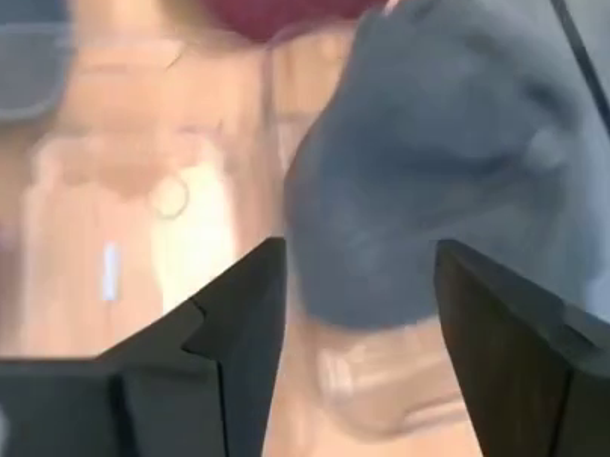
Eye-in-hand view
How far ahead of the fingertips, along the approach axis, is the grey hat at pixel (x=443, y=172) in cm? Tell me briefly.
Looks like 14.7 cm.
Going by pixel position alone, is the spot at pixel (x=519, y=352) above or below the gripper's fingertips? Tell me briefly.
In the shot, the spot at pixel (x=519, y=352) is below the gripper's fingertips.
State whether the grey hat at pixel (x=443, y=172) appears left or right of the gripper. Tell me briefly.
My answer: right.
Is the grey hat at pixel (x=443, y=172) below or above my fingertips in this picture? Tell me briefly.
In the picture, the grey hat at pixel (x=443, y=172) is above the fingertips.
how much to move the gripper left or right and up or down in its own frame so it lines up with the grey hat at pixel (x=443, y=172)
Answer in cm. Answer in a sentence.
Move 5.3 cm right and 2.8 cm down.
